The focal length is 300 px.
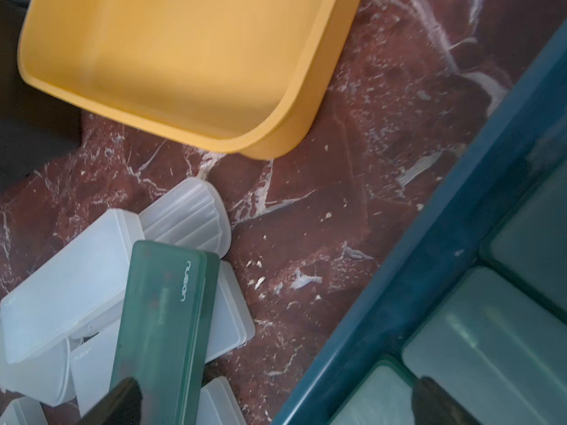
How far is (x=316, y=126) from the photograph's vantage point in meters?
0.25

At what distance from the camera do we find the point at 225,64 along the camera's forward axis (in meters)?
0.29

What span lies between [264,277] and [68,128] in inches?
11.92

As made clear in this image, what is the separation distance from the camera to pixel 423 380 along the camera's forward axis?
0.09m

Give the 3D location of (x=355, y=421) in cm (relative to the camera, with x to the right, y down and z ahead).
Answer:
(4.3, 11.8, 18.1)

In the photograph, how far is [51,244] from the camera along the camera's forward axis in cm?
37.3

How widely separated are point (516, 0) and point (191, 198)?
27.2 centimetres

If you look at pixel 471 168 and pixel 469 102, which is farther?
pixel 469 102

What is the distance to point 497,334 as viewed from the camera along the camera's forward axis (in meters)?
0.16

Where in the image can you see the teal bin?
[400,291]

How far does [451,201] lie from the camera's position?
5.61 inches

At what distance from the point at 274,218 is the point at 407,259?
0.13 meters

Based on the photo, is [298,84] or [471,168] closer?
[471,168]

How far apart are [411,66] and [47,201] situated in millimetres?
443

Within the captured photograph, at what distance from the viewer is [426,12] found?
0.23 m

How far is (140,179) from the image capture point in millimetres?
326

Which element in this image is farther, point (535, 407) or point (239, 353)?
point (239, 353)

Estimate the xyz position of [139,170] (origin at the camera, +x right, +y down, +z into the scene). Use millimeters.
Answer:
(-159, -43, 328)
